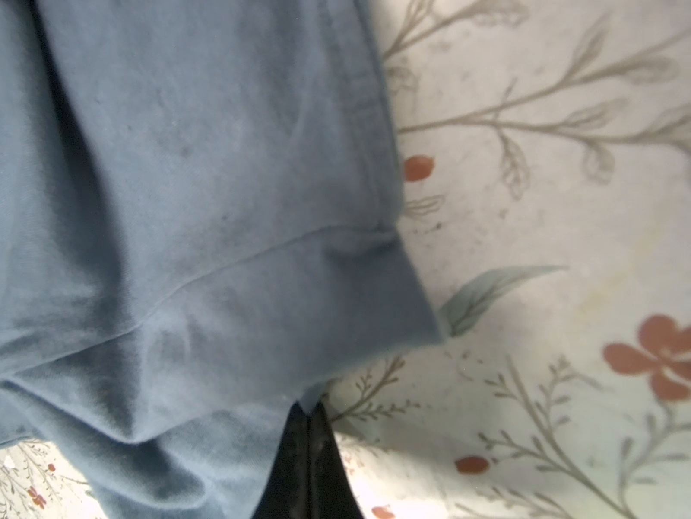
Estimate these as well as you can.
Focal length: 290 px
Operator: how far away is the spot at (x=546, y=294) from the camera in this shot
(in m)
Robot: 0.072 meters
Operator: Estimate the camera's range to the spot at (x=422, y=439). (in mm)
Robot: 90 millimeters
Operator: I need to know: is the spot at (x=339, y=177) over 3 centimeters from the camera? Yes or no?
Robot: yes
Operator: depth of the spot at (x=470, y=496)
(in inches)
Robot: 3.6 inches
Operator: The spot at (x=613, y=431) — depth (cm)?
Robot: 7.7 centimeters
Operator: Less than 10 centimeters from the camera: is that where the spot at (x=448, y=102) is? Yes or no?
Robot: yes
